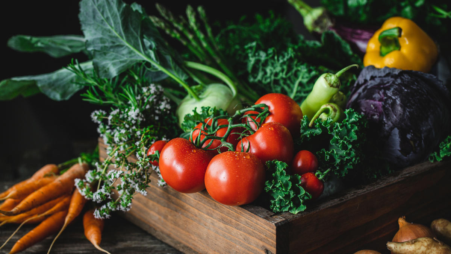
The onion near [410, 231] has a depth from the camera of 19.1 inches.
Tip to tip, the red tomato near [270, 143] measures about 2.3 inches.
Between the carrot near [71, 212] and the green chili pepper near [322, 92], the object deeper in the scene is the carrot.
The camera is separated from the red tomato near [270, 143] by 18.3 inches.
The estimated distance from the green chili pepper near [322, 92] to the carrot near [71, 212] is 15.1 inches.
